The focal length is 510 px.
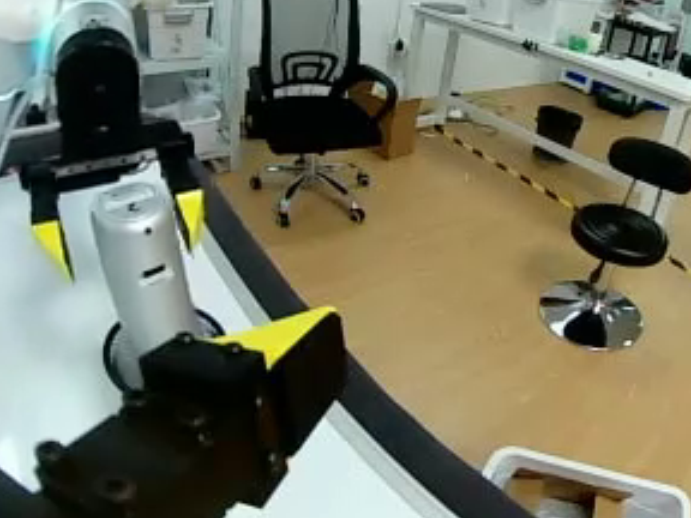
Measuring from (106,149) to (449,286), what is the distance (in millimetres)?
1551

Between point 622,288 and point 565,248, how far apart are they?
326 millimetres

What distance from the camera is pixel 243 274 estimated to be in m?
0.530

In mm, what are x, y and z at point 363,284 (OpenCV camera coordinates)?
(61, 87, 1782)

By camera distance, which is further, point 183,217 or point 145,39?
point 145,39

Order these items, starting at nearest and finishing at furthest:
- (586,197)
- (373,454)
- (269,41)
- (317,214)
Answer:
1. (373,454)
2. (269,41)
3. (317,214)
4. (586,197)

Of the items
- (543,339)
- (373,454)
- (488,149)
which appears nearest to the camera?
(373,454)

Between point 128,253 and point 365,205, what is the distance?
196.5 cm

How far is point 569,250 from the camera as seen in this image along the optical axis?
1964 mm

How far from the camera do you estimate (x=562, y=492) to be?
0.851 m

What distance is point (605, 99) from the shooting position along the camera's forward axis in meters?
3.594

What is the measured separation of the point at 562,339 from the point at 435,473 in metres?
1.362

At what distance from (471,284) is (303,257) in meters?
0.619

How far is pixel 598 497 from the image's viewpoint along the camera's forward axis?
31.47 inches

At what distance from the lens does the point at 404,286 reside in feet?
5.835

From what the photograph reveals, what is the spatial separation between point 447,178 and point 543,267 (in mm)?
765

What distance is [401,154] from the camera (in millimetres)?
2614

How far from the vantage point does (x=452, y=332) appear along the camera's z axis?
1.591m

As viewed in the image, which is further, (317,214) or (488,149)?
(488,149)

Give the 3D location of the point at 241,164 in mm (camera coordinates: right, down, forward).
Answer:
(-518, -428, 2406)

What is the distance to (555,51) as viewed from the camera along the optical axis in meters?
1.848

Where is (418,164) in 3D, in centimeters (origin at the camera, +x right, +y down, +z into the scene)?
(37.6, -48.8, 255.3)

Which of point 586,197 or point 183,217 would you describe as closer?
point 183,217
